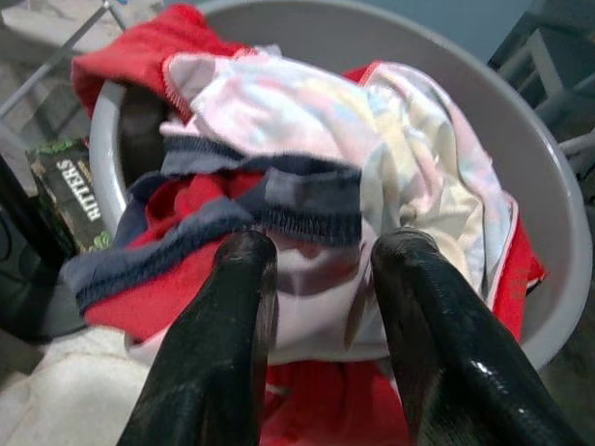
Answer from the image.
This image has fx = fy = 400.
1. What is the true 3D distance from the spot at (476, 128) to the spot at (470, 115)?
1.3cm
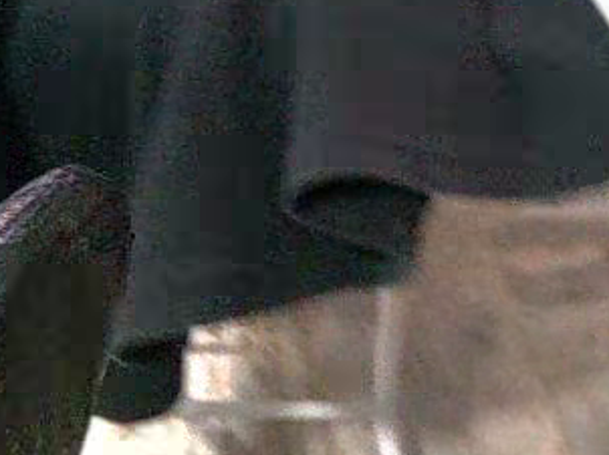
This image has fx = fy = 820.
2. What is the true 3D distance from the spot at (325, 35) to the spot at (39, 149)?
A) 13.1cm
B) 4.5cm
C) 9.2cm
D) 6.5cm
C
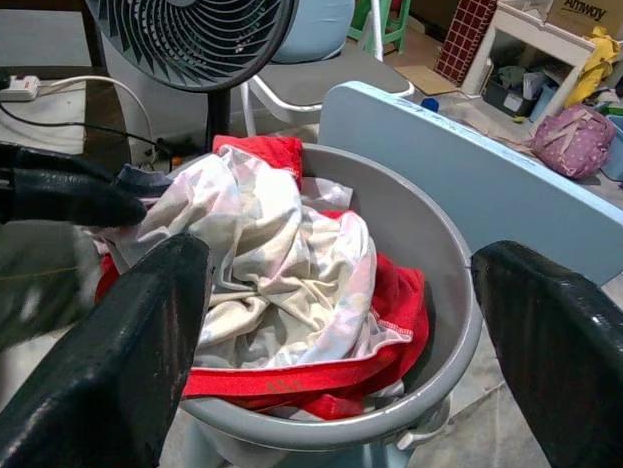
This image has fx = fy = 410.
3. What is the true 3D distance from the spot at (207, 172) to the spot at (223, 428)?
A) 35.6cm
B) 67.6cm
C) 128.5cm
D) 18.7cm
D
